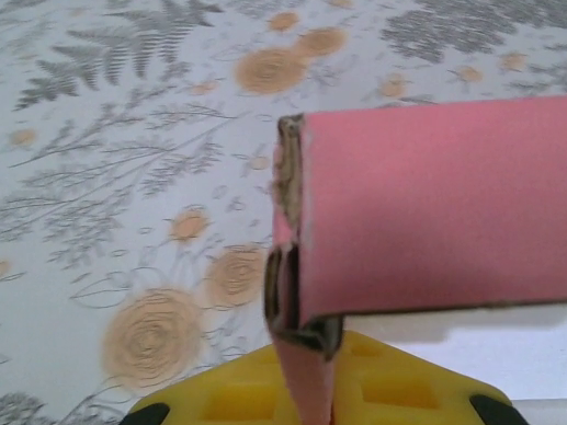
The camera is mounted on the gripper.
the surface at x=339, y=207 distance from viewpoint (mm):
49
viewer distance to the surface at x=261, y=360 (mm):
79
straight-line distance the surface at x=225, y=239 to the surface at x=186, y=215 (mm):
26
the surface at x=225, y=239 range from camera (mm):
200
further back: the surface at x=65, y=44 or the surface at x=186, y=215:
surface at x=65, y=44
